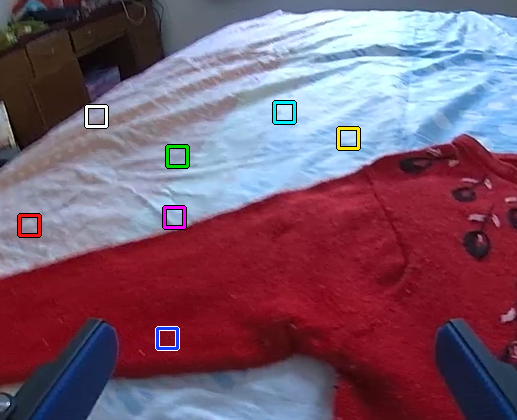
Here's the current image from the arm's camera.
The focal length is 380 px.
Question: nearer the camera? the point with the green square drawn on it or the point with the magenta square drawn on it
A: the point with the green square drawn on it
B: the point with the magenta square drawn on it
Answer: B

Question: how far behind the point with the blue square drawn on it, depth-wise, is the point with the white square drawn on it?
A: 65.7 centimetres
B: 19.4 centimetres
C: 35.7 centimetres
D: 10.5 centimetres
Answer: C

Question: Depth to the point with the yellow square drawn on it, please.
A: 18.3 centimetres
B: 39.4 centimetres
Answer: B

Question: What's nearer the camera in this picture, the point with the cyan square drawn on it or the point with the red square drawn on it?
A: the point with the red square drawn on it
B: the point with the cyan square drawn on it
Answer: A

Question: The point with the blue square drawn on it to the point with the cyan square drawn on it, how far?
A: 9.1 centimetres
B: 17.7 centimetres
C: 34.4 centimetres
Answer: C

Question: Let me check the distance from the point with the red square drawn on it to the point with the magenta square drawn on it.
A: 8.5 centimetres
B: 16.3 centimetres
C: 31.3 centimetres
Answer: B

